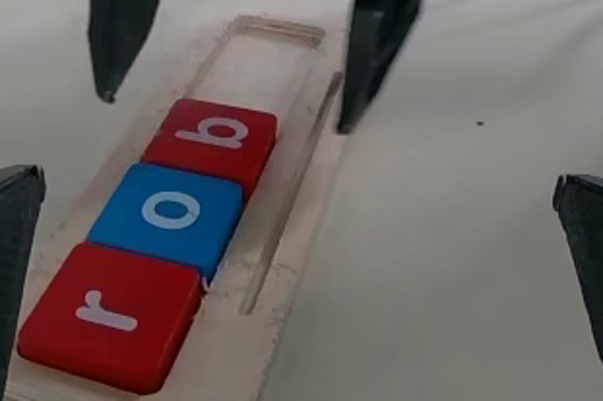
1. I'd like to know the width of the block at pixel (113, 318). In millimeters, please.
The block at pixel (113, 318) measures 34 mm across.
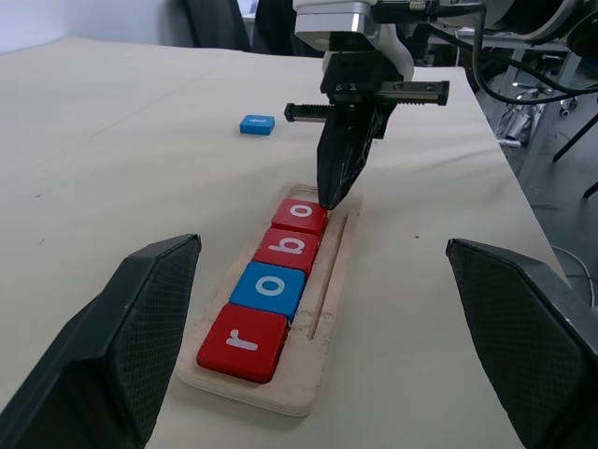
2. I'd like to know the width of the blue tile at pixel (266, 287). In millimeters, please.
The blue tile at pixel (266, 287) measures 31 mm across.
